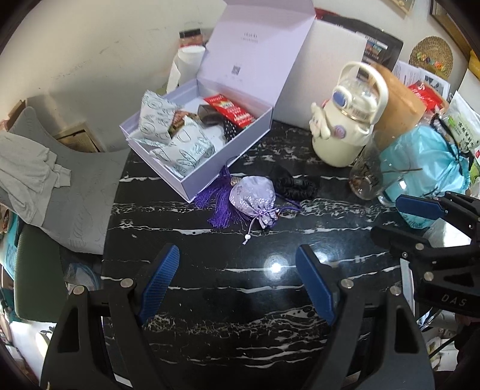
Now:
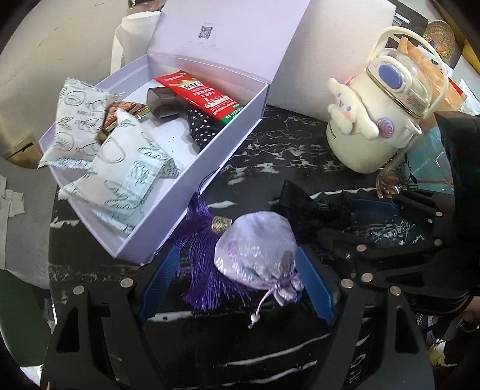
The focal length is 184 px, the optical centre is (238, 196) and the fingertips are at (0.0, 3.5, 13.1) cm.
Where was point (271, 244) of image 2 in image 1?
[259, 189]
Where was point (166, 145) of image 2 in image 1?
[210, 139]
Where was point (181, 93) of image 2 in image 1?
[220, 110]
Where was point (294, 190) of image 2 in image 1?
[281, 169]
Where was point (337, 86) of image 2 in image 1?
[314, 107]
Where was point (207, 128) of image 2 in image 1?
[234, 132]
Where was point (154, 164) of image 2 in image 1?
[204, 146]
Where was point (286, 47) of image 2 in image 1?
[284, 82]
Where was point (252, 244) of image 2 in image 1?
[249, 188]
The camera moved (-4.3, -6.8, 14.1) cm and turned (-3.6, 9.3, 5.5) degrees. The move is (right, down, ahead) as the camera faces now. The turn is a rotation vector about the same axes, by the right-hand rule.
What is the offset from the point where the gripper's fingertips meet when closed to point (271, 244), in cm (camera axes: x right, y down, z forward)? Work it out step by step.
In image 1: (259, 189)
Lens distortion: small
With the camera's turn undone = (259, 189) rotated by (3.6, -9.3, -5.5) degrees = (228, 177)
Parallax in y = 177 - 244 = -67 px
Pixels from centre = 177 - 196 = -19 px
Depth = (focal length · move down - pixels from centre · move ahead) / parallax = (184 · (-6.8) - (-19) · 14.1) / (-67) = (-1251.2 - (-267.9)) / (-67) = -983.3 / (-67) = 14.7 cm
Right of the camera ≈ 2.7 cm
Down from the camera ≈ 4.0 cm
Offset = (right, down, depth) - fingertips = (2.7, 4.0, 14.7) - (0.0, 3.5, 13.1) = (2.7, 0.5, 1.6) cm
Is that point where the fingertips would close? maybe
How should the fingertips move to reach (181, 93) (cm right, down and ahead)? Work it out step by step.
In image 1: (220, 110)
Lens distortion: too large to triangulate
Depth by eye ≈ 21.6 cm
Right of the camera ≈ -7.9 cm
Down from the camera ≈ -14.2 cm
Offset = (right, down, depth) - fingertips = (-7.9, -14.2, 21.6) - (0.0, 3.5, 13.1) = (-7.9, -17.7, 8.5) cm
Is that point where the fingertips would close? no
